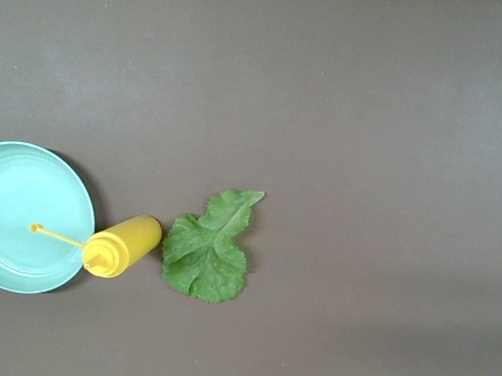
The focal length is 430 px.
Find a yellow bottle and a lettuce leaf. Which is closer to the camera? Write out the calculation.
Yellow bottle: at (116, 246), depth ≈ 42.4 cm
Lettuce leaf: at (204, 267), depth ≈ 56.5 cm
Comparison: 42.4 < 56.5
Answer: yellow bottle
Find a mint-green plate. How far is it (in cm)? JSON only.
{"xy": [10, 185], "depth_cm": 56.2}
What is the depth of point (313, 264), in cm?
56.4
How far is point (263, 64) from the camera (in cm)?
52.1
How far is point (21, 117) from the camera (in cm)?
55.0
